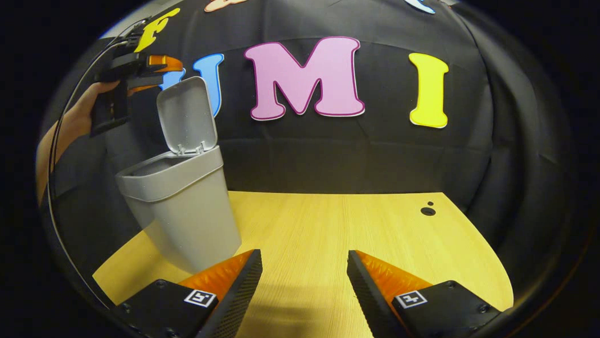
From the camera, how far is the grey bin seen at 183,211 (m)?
0.274 metres

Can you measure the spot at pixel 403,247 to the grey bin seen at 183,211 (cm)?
55.8 centimetres

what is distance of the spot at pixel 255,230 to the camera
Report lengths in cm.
53.8 centimetres

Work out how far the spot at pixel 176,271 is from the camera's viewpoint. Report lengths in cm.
33.3 centimetres

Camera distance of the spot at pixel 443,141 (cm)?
58.9 centimetres

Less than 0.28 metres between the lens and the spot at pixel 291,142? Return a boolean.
False

